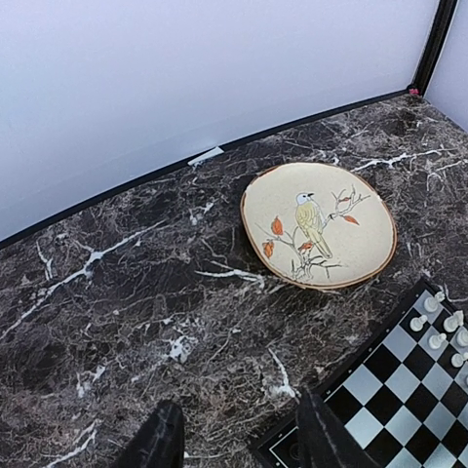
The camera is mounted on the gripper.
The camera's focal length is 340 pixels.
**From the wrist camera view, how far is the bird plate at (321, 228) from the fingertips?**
Approximately 13.6 in

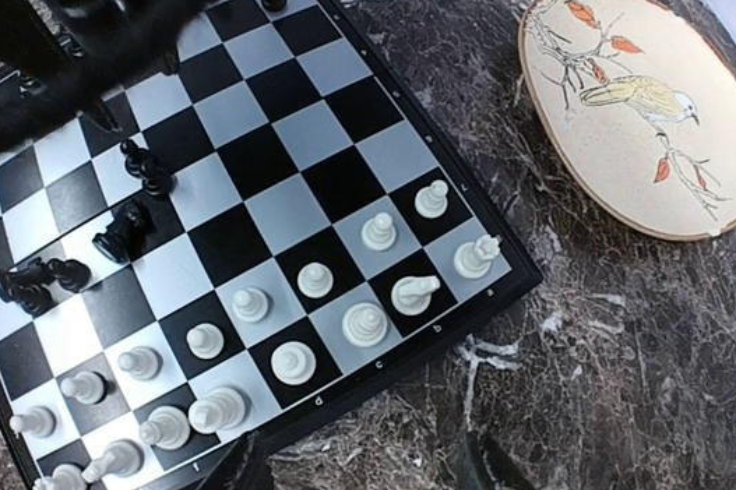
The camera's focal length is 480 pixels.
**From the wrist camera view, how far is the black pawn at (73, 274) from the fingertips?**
Approximately 6.9 in

